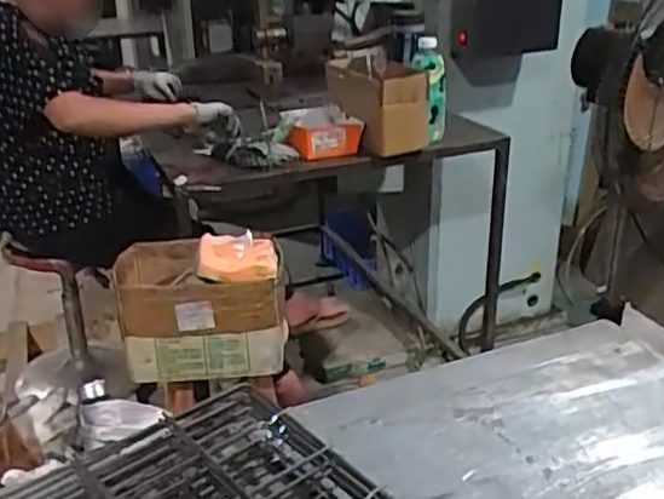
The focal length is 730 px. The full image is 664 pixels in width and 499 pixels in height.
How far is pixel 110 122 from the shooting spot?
1559mm

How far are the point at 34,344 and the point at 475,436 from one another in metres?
2.055

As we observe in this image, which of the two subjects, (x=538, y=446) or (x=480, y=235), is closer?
(x=538, y=446)

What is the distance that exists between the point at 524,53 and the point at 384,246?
0.821 meters

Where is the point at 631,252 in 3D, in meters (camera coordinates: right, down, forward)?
(1.048, 0.011, 2.579)

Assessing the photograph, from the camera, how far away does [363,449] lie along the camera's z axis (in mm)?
640

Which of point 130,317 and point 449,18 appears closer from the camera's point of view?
point 130,317

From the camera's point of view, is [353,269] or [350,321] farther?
[353,269]

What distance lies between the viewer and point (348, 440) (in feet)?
2.211

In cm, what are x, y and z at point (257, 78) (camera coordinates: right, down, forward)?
(-22.7, -51.7, 218.5)

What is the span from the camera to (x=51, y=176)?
66.90 inches

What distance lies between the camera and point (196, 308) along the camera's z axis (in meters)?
1.211

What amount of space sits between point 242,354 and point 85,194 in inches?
29.75

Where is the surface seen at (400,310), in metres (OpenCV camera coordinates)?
(0.246, 0.218, 2.607)

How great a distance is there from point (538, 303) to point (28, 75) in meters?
1.762

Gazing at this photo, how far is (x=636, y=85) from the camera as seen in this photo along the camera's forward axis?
47.22 inches

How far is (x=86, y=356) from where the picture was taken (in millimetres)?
2134

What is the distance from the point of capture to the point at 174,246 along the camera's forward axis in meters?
1.343

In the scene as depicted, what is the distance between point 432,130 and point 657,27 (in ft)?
2.123

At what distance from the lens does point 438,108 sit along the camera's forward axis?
172.8cm

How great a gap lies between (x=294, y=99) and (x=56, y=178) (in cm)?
75.2

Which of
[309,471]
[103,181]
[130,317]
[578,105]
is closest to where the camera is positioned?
[309,471]

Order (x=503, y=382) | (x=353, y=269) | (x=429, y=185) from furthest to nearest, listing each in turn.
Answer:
(x=353, y=269)
(x=429, y=185)
(x=503, y=382)
